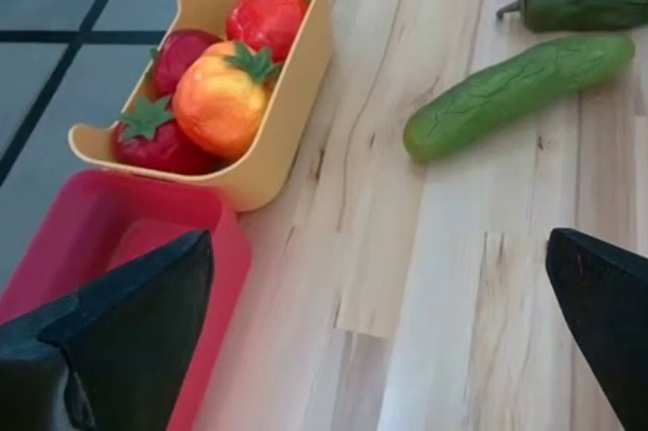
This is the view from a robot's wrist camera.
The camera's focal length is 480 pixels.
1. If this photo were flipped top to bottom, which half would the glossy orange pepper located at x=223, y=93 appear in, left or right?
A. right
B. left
B
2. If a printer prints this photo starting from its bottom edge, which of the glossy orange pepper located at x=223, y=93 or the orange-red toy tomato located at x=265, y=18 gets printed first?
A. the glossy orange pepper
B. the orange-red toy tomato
A
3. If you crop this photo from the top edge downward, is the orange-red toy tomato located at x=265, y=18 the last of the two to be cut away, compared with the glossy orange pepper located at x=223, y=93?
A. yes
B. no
B
